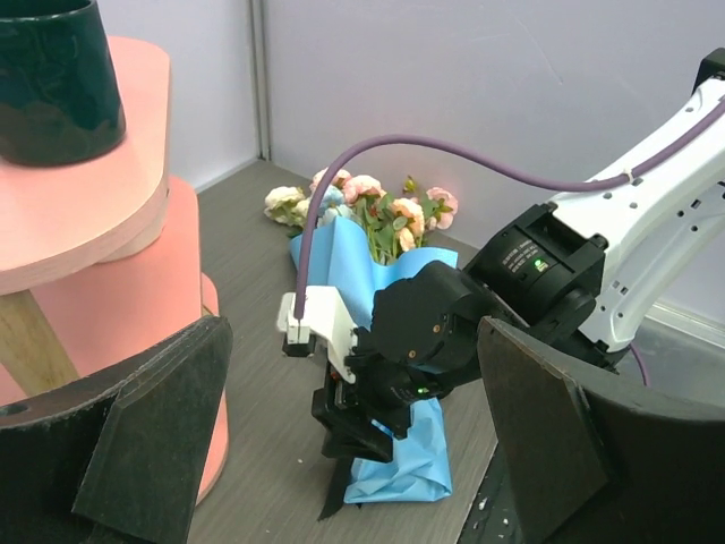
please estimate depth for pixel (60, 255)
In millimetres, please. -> 222 millimetres.
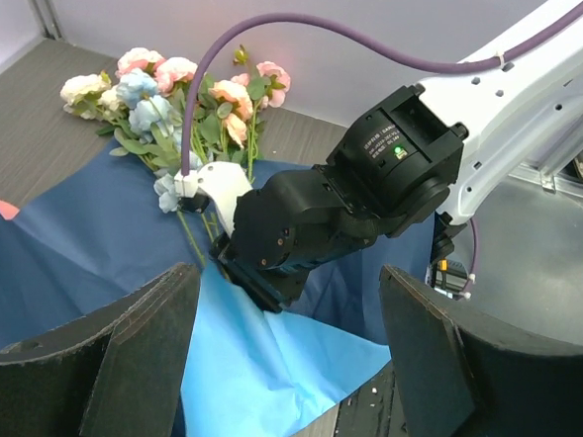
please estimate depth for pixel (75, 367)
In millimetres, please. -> 66 millimetres.
